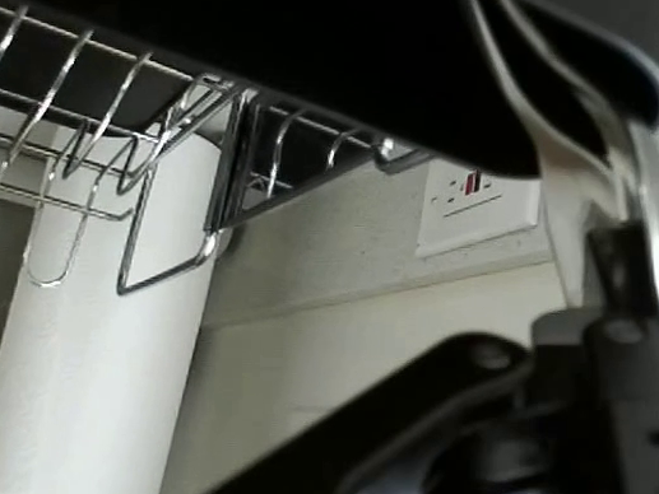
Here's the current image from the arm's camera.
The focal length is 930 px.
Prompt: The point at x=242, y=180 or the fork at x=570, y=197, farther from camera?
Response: Between the point at x=242, y=180 and the fork at x=570, y=197, the more distant from the lens is the point at x=242, y=180.

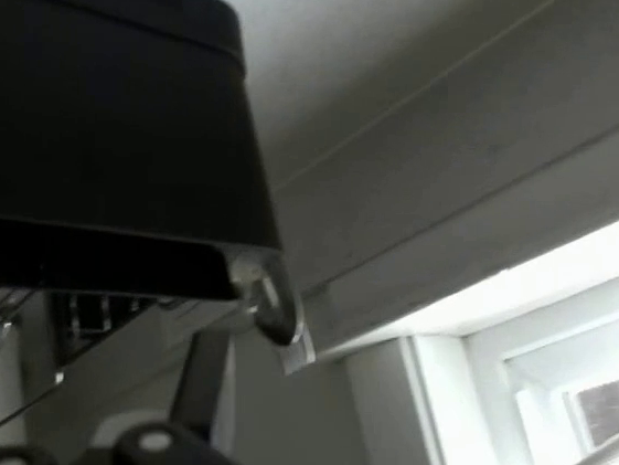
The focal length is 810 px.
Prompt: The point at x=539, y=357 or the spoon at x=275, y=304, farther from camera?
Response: Between the point at x=539, y=357 and the spoon at x=275, y=304, the more distant from the lens is the point at x=539, y=357.

